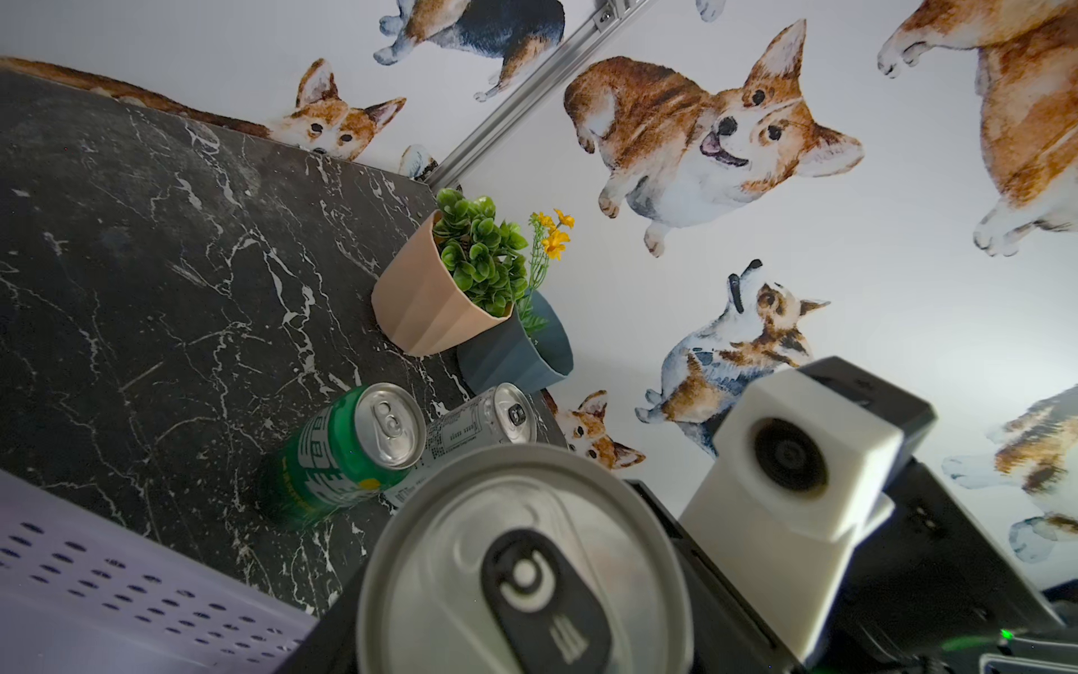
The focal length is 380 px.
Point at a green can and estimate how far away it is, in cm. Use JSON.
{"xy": [353, 450], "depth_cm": 21.9}
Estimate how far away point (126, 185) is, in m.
0.283
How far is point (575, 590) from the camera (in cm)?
6.2
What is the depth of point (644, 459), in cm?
69.8
